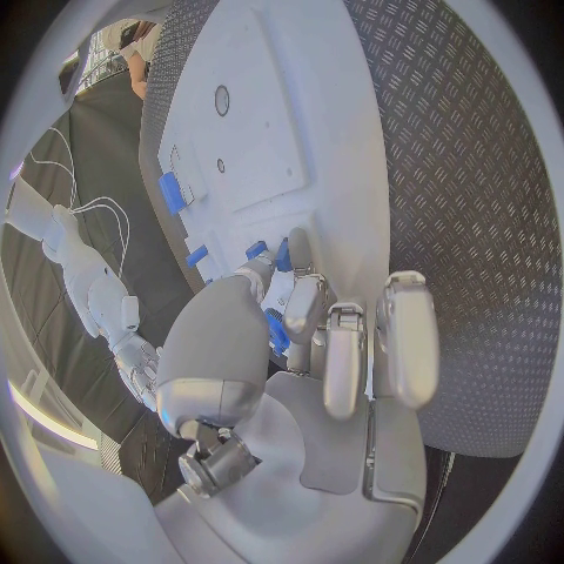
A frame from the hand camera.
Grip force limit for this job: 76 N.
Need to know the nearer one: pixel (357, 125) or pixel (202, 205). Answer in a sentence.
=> Between pixel (357, 125) and pixel (202, 205), the lens is nearest to pixel (357, 125).
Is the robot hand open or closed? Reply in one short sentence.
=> The hand is partly closed, with its fingers curled.
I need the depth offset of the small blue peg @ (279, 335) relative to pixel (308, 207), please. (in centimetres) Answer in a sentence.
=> The additional distance from the camera to the small blue peg @ (279, 335), beyond pixel (308, 207), is 10.1 cm.
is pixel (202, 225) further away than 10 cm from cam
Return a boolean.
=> True
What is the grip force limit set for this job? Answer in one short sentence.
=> The grip force limit is 76 N.
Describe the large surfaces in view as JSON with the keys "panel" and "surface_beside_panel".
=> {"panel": "smooth and white", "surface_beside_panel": "dark grey with a raised tread pattern"}
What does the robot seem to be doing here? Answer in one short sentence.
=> The robot seems to be reaching for or handling small blue and white parts on a white panel.
